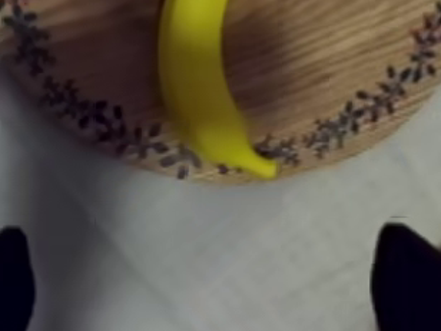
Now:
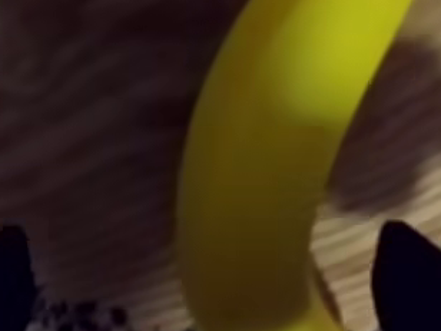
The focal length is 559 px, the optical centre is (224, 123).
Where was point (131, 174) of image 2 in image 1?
[134, 27]
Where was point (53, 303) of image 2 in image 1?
[81, 100]
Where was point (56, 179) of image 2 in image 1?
[97, 27]
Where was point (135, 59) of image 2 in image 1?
out of view
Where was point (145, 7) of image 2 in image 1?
out of view
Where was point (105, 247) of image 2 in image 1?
[115, 69]
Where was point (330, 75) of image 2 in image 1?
out of view
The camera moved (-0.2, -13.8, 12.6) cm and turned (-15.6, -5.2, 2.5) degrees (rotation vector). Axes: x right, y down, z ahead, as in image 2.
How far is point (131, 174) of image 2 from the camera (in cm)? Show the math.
Match in image 1: (134, 27)
Lens distortion: small
Without the rotation = (134, 27) rotated by (15.6, 5.2, -2.5) degrees = (172, -136)
Parallax in y = -136 − 174 = -310 px
Pixels from centre = -136 − 123 = -259 px
Depth = (focal length × move down − pixels from centre × move ahead) / parallax = (559 × (-13.8) − (-259) × 12.6) / (-310) = (-7714.2 − (-3263.4)) / (-310) = -4450.8 / (-310) = 14.4 cm
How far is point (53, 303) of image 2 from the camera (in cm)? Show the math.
Match in image 1: (81, 100)
Lens distortion: too large to triangulate
Estimated depth ≈ 15.3 cm
